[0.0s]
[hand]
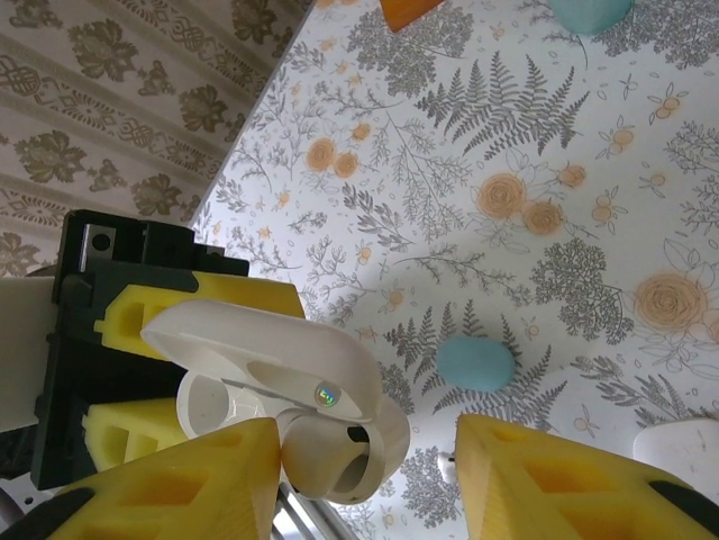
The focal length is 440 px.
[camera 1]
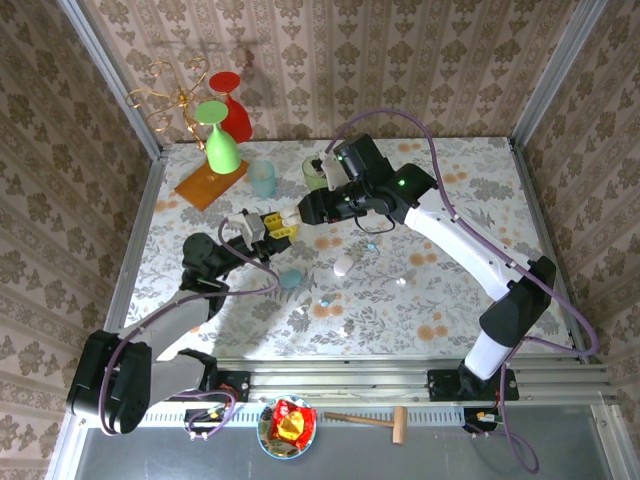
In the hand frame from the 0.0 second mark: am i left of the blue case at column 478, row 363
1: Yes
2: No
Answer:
1
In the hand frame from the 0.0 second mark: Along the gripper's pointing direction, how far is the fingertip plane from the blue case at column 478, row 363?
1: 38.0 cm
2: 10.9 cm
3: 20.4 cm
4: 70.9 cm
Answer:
3
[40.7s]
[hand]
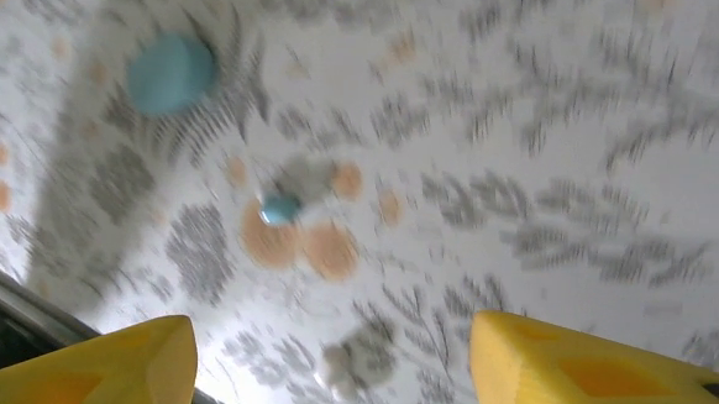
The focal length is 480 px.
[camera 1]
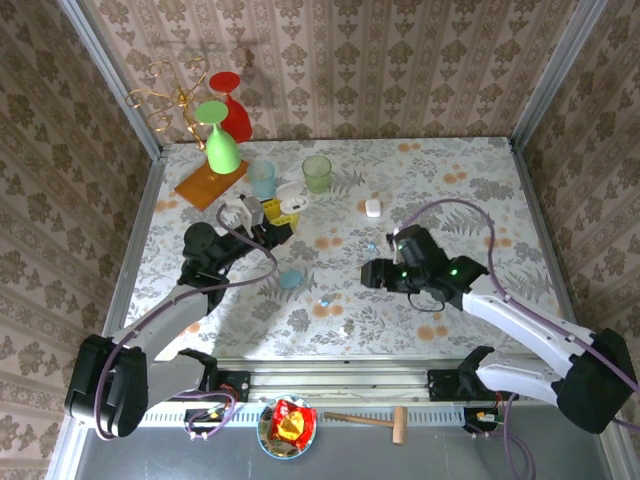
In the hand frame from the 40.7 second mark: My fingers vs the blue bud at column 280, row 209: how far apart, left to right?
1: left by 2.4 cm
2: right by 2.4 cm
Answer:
1
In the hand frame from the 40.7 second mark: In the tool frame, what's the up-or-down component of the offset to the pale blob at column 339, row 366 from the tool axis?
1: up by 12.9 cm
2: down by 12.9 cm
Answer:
2
